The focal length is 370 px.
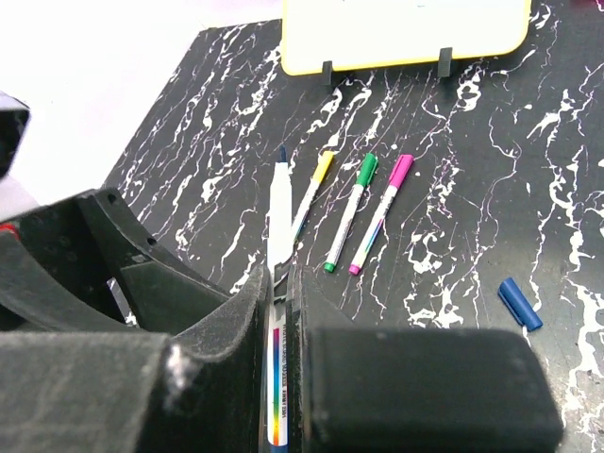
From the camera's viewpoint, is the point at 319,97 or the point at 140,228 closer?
the point at 140,228

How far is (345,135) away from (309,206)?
0.106 metres

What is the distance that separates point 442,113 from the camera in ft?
1.342

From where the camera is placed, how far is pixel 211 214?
1.623 feet

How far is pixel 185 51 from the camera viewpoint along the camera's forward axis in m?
0.756

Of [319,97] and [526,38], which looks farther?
[319,97]

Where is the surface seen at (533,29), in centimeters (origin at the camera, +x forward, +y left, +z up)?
(40.8, -25.7, 22.3)

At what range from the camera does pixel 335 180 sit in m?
0.431

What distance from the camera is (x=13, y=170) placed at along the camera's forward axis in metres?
0.572

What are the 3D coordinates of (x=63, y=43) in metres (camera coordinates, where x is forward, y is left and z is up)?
(0.592, 0.385, 0.300)

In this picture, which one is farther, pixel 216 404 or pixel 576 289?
pixel 576 289

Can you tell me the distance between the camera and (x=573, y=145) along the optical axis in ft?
1.089

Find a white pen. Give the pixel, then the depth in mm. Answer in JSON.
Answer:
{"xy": [280, 203], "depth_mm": 138}

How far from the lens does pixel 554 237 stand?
0.305 metres

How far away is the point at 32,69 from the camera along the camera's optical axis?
0.566m

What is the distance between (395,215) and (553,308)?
15.6 centimetres

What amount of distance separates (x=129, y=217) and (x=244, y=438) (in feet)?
0.548

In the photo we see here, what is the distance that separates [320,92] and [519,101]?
0.809 ft
